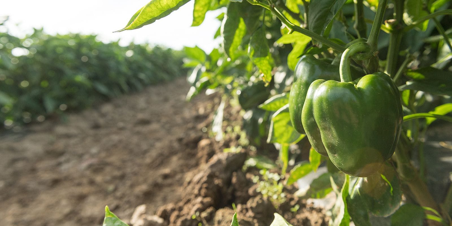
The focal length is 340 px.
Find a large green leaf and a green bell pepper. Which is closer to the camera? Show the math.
Large green leaf: at (232, 30), depth ≈ 46.4 cm
Green bell pepper: at (354, 119), depth ≈ 30.2 cm
Compare the depths: 30.2 < 46.4
Closer to the camera: green bell pepper
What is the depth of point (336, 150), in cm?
31.4
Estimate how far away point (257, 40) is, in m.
0.430
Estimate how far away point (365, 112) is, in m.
0.300
